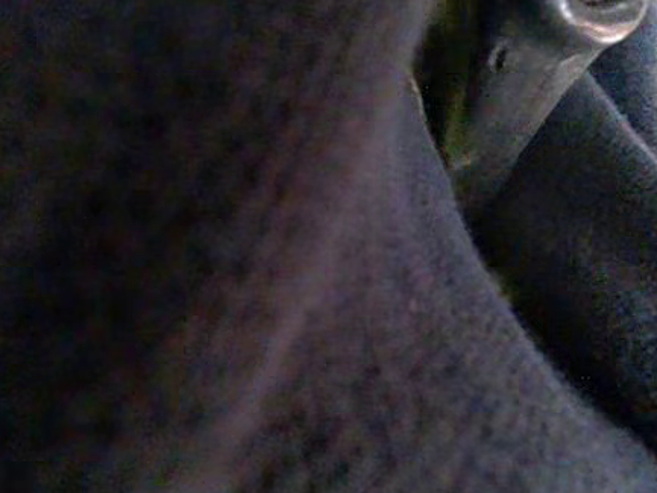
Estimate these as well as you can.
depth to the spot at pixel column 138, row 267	0.064 m
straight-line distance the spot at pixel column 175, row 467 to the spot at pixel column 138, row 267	0.022 m
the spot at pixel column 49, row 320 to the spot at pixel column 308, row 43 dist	0.040 m
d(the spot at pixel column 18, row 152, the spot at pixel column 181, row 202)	0.017 m
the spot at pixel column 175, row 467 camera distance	0.065 m
